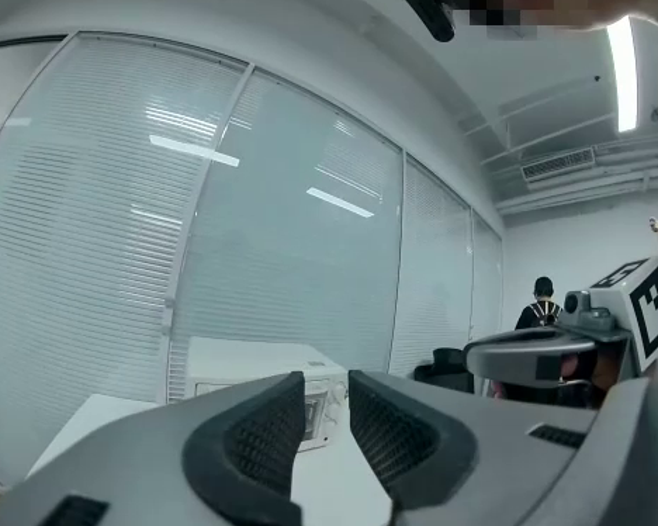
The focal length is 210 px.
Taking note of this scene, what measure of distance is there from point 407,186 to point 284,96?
3.003 ft

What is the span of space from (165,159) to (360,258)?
93.8 cm

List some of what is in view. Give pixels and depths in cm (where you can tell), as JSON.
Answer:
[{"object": "person", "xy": [542, 304]}, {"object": "oven", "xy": [245, 364], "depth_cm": 44.5}]

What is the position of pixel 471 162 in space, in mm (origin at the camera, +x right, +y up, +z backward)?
(1684, 1194, -2123)

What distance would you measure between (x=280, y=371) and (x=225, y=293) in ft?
1.26

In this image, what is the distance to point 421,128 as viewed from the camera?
1.57m

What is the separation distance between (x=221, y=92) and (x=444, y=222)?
1677 mm

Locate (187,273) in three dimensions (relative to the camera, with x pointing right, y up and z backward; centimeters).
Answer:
(-48.1, -3.4, -63.9)

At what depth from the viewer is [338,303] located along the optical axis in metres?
0.95

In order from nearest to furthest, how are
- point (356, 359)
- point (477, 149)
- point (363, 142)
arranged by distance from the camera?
point (356, 359) < point (363, 142) < point (477, 149)

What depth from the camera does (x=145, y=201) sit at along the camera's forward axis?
0.58m

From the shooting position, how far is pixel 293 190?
884 millimetres

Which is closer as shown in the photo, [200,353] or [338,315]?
[200,353]

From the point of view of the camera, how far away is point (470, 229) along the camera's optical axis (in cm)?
183.7

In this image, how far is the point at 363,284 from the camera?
3.395 ft

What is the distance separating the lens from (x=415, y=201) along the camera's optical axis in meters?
1.36

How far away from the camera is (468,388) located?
1.15 meters

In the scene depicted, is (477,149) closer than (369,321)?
No
